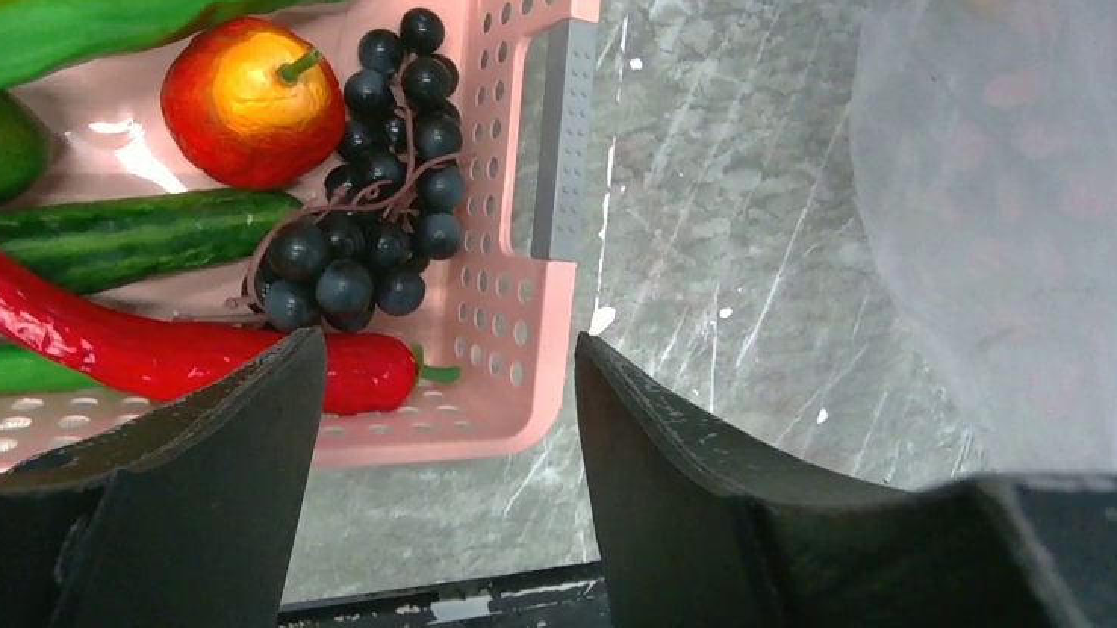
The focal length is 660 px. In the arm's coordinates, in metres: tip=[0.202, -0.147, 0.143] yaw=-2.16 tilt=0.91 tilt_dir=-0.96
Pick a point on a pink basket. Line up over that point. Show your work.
Pink basket: pixel (503, 280)
Going straight down, the gripper lands at: (369, 310)
Gap right in the image ≈ 0.054 m
Gap up in the image ≈ 0.007 m
Image right, in the arm's axes = (cos(yaw), sin(yaw)) = (cos(-2.16), sin(-2.16)) = (-0.556, -0.831)
Image up, in the arm's axes = (-sin(yaw), cos(yaw)) = (0.831, -0.556)
Move = gap right * image right + gap up * image up = 0.054 * (-0.556, -0.831) + 0.007 * (0.831, -0.556) = (-0.024, -0.049) m
New position = tip + move = (0.202, -0.147) + (-0.024, -0.049) = (0.178, -0.196) m
Distance to move = sqrt((-0.024)^2 + (-0.049)^2) = 0.055 m
Lined up before the move (within 0.02 m)? 0.055 >= 0.02, so no
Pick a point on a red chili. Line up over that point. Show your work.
Red chili: pixel (64, 324)
Going straight down, the gripper lands at: (369, 310)
Gap right in the image ≈ -0.085 m
Gap up in the image ≈ -0.002 m
Image right, in the arm's axes = (cos(yaw), sin(yaw)) = (cos(-2.16), sin(-2.16)) = (-0.556, -0.831)
Image up, in the arm's axes = (-sin(yaw), cos(yaw)) = (0.831, -0.556)
Move = gap right * image right + gap up * image up = -0.085 * (-0.556, -0.831) + (-0.002) * (0.831, -0.556) = (0.046, 0.072) m
New position = tip + move = (0.202, -0.147) + (0.046, 0.072) = (0.248, -0.075) m
Distance to move = sqrt(0.046^2 + 0.072^2) = 0.085 m
Lined up before the move (within 0.02 m)? 0.085 >= 0.02, so no
